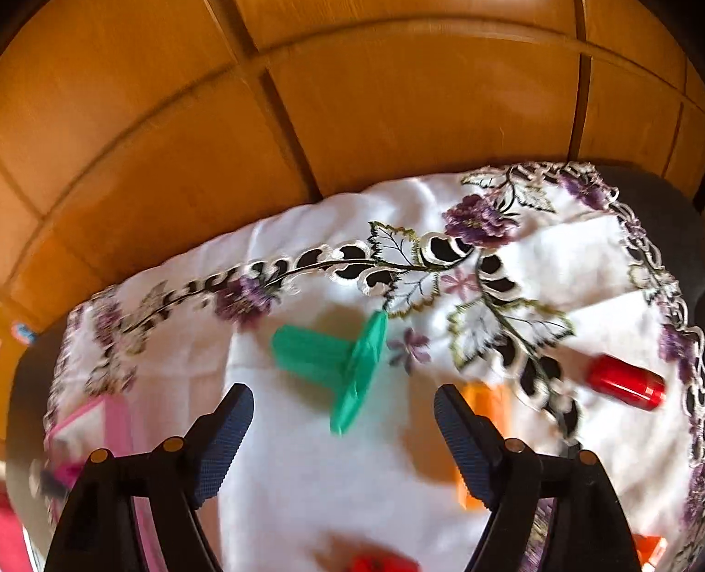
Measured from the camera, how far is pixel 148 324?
24.1cm

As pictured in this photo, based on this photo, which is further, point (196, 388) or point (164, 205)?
point (164, 205)

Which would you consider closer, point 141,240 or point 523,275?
point 523,275

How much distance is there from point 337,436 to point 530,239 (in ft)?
0.679

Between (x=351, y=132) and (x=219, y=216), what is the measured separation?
0.619 feet

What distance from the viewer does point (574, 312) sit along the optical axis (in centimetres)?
15.7

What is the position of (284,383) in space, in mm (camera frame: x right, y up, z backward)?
(-46, -65, -178)

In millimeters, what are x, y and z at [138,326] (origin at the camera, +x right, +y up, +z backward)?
(-234, -39, -244)

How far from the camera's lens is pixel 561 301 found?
0.540 ft

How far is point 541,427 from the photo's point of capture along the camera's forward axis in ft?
0.412

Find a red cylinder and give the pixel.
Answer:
(626,388)

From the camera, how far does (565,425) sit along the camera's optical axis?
120 millimetres

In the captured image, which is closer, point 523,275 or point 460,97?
point 523,275

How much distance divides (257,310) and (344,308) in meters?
0.072

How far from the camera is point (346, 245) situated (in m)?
0.233

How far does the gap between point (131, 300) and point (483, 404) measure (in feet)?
1.260

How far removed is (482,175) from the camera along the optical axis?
254 mm

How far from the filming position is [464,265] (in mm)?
199
